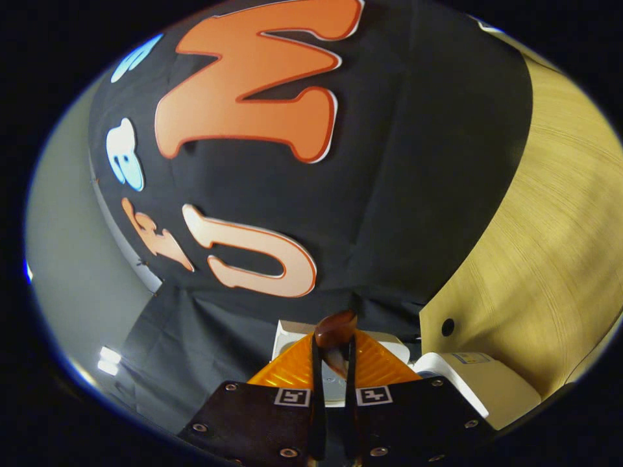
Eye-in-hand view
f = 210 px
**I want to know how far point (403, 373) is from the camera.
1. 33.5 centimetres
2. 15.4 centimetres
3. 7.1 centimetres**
3

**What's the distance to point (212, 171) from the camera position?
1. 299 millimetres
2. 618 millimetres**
1

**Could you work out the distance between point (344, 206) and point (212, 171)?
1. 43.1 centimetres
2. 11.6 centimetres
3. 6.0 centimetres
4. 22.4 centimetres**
4

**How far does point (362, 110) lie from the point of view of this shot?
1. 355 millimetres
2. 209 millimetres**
2

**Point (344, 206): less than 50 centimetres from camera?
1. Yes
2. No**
1

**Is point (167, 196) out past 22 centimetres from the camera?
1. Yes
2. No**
1

